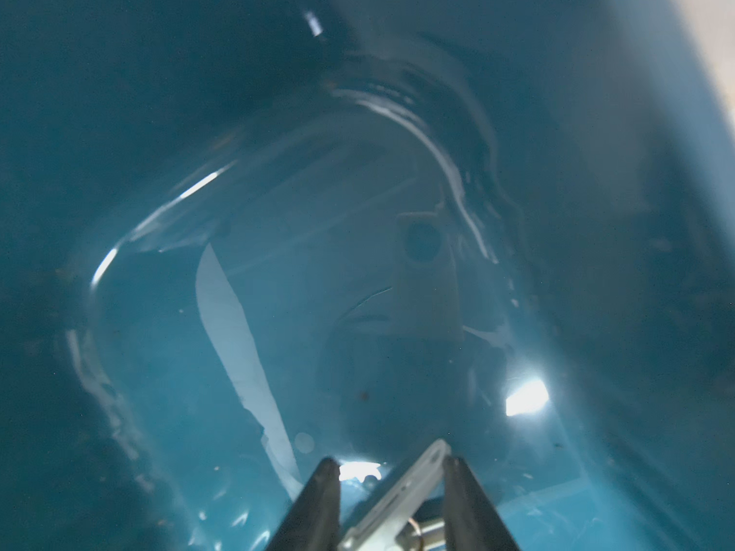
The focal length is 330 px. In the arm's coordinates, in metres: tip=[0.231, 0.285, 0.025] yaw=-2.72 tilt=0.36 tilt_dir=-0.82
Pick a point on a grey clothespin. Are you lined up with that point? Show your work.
Grey clothespin: pixel (404, 492)
Going straight down, the gripper lands at: (402, 431)
Error right in the image ≈ 0.002 m
Error up in the image ≈ -0.016 m
Image right, in the arm's axes = (cos(yaw), sin(yaw)) = (cos(-2.72), sin(-2.72)) = (-0.912, -0.409)
Image up, in the arm's axes = (-sin(yaw), cos(yaw)) = (0.409, -0.912)
Move = error right × image right + error up × image up = 0.002 × (-0.912, -0.409) + (-0.016) × (0.409, -0.912) = (-0.008, 0.014) m
New position = tip + move = (0.231, 0.285) + (-0.008, 0.014) = (0.223, 0.299) m
Distance to move = √((-0.008)² + 0.014²) = 0.016 m
Lined up (within 0.02 m)? 0.016 < 0.02, so yes
